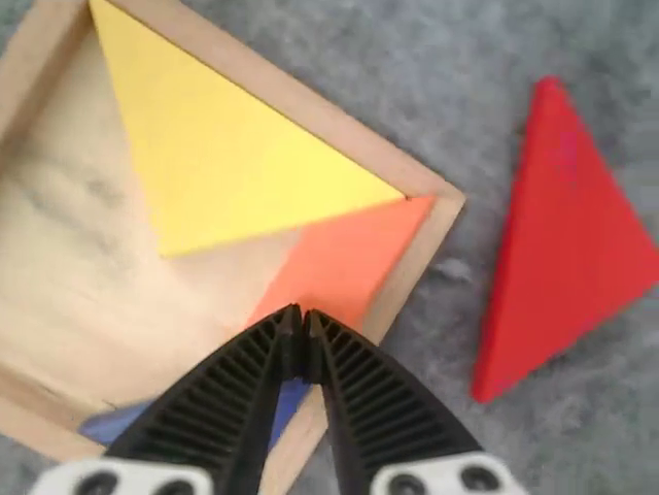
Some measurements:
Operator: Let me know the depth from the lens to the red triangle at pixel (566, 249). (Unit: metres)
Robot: 0.136m.
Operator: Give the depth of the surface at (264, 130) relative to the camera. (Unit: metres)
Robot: 0.126m.
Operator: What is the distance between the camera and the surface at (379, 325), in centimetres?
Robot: 13.3cm.
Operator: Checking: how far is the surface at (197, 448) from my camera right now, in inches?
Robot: 3.2in.
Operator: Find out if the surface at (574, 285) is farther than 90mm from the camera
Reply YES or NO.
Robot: YES.
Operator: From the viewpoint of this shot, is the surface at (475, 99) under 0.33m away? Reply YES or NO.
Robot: YES.
